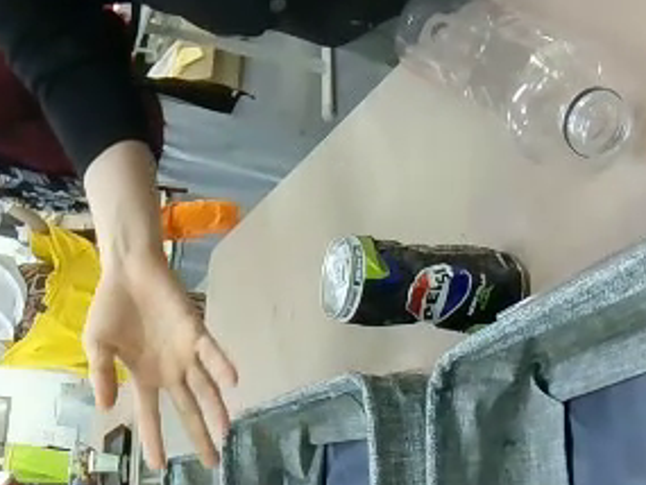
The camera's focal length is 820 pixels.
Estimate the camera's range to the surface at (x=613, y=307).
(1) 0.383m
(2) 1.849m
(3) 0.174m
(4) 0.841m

(1) 0.383m

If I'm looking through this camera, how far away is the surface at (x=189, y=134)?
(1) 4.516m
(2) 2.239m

(2) 2.239m

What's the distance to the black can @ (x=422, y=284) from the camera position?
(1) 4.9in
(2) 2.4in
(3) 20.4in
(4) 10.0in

(3) 20.4in

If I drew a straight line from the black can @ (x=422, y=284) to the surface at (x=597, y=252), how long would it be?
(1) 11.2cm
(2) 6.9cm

(1) 11.2cm

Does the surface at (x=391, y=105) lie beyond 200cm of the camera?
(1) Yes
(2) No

(2) No

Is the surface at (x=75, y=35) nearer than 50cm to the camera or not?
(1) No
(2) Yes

(1) No

